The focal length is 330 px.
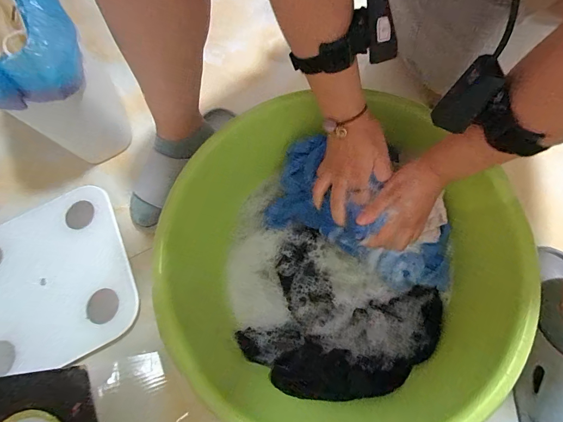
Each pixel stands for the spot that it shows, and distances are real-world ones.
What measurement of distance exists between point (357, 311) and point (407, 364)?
0.09m

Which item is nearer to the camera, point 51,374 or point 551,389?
point 551,389

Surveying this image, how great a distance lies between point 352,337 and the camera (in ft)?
1.60

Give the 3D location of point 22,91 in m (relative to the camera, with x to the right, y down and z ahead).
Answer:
(-0.352, -0.163, 0.441)

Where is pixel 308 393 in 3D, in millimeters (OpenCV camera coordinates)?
(35, 241, 448)

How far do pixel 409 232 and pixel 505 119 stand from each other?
18.5cm

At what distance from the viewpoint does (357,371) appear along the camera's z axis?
1.517 ft

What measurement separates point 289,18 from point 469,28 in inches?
12.27

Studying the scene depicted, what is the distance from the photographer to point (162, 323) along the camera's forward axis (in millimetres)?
372

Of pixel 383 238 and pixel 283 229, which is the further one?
pixel 283 229

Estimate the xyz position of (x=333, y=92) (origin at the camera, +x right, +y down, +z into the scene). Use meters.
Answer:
(0.061, -0.140, 0.380)

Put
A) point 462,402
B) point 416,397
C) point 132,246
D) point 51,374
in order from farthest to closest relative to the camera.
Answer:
1. point 132,246
2. point 51,374
3. point 416,397
4. point 462,402

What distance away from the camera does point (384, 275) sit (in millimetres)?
467

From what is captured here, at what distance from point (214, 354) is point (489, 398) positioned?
1.115ft

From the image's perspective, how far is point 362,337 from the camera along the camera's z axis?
19.07 inches

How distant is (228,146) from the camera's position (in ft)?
1.59

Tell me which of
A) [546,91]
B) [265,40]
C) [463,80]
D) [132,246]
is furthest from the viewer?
[265,40]

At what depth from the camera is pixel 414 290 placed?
1.640ft

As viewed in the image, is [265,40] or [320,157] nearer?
[320,157]

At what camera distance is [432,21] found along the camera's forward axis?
0.50 meters

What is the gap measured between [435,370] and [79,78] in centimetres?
66.6

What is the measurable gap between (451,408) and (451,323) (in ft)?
0.40

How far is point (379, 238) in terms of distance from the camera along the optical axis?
17.23 inches
